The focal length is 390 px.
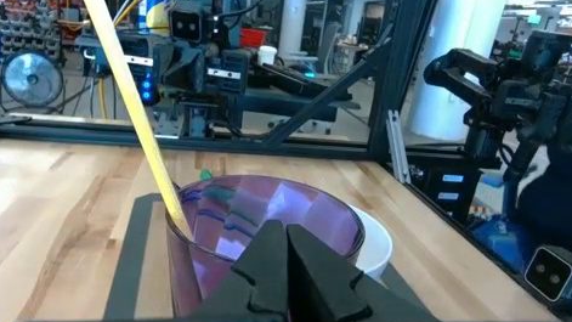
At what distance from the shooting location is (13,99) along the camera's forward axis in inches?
111.41

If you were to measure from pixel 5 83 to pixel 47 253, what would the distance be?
129.91 inches

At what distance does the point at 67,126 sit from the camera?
53.2 cm

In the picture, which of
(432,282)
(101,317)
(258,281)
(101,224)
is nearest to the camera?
(258,281)

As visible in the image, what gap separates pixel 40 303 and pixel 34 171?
19.7 cm

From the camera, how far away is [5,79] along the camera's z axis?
286.1 cm

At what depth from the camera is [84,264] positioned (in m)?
0.290

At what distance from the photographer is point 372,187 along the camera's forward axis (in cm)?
54.1

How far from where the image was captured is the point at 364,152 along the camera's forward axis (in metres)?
0.681

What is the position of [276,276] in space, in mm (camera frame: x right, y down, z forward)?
(-2, 22, 73)

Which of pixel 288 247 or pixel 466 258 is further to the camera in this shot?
pixel 466 258

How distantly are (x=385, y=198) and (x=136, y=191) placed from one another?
1.005ft

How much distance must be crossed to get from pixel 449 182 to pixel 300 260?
33.31 inches

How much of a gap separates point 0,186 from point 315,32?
2.965 m

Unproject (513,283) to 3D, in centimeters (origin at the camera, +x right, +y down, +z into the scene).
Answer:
(22.3, 12.2, 40.2)

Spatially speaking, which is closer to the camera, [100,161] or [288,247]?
[288,247]

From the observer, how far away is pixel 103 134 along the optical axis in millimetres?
531

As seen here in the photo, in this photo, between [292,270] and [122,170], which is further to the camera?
[122,170]

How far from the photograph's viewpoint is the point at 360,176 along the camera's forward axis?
0.570 metres

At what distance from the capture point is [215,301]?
6.3 centimetres

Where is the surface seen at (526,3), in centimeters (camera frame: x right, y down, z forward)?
(208.7, -137.6, 362.7)

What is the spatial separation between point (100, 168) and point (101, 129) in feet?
0.441

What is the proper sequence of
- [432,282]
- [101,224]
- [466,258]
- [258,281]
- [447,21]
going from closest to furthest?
[258,281]
[101,224]
[432,282]
[466,258]
[447,21]
